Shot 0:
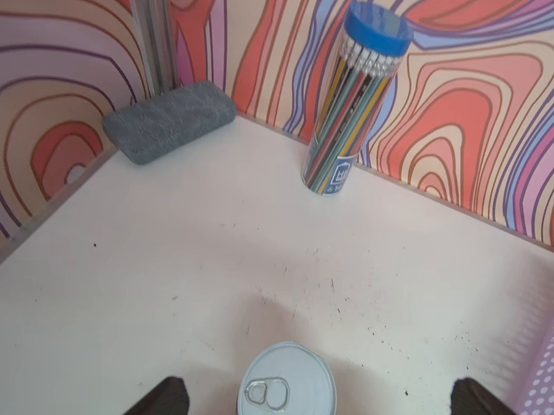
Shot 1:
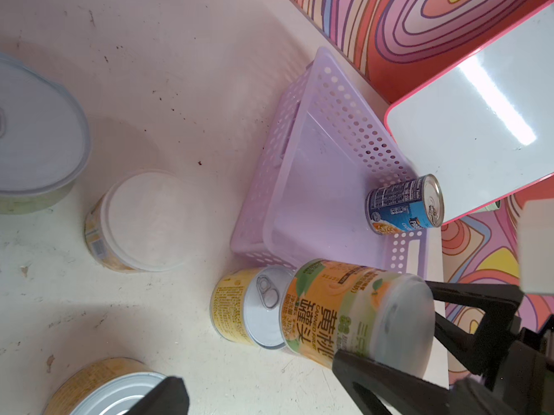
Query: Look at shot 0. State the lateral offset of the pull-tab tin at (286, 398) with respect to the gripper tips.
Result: Roughly 23mm to the left for the pull-tab tin at (286, 398).
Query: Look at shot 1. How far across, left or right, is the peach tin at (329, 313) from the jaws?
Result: Roughly 9mm to the right.
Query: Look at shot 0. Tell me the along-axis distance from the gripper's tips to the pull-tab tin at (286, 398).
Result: Close to 73mm.
